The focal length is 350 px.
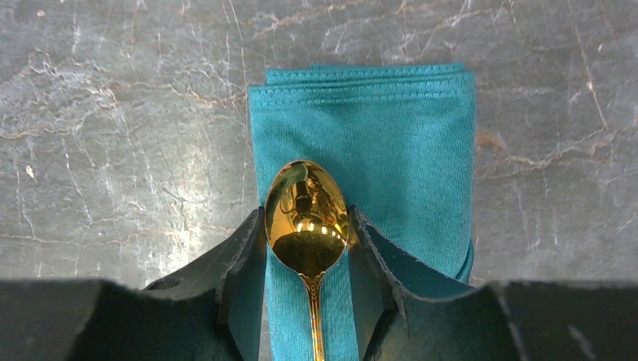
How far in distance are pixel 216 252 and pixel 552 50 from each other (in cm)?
16.3

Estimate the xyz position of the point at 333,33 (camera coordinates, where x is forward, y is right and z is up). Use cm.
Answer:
(15.7, 0.7, 6.6)

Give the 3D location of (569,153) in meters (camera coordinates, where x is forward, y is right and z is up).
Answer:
(0.159, 0.112, 0.012)

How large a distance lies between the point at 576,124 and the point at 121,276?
223 mm

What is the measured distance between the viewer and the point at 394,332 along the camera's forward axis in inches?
2.53

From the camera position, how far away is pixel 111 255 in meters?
0.169

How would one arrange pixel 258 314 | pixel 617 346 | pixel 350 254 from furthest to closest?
pixel 350 254, pixel 258 314, pixel 617 346

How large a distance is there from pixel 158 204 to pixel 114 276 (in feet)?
0.140

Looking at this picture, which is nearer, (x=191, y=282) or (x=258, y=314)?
(x=191, y=282)

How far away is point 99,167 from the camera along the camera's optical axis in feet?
0.542

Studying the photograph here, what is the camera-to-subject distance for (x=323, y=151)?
0.153 meters

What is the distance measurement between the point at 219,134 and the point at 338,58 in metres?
0.064

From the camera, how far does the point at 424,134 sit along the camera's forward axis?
0.498ft

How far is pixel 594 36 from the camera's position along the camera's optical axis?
0.506 feet

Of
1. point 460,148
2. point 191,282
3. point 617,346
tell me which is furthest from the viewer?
point 460,148

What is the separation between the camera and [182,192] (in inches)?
6.49

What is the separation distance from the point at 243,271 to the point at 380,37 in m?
0.120

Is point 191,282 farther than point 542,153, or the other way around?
point 542,153

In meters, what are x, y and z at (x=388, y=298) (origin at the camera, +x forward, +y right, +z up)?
(0.069, 0.014, -0.023)

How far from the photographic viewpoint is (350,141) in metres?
0.152

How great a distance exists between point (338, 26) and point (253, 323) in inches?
4.98

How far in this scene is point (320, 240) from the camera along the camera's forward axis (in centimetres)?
13.3

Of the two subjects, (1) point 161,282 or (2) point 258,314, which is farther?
(2) point 258,314
